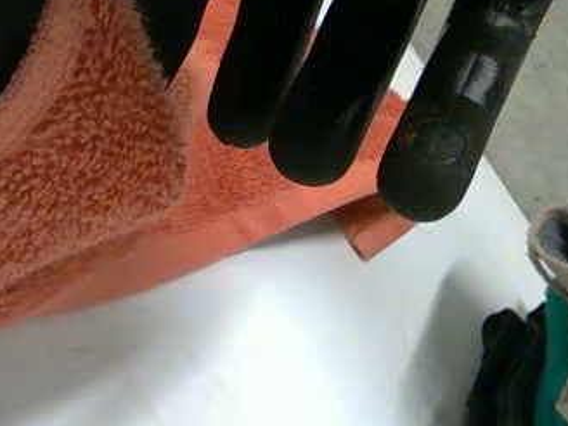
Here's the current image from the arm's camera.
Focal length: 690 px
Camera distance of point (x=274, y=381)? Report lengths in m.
0.253 meters
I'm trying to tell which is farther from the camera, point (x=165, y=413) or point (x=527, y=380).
point (x=527, y=380)
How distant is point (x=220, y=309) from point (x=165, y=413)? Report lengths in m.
0.053 meters
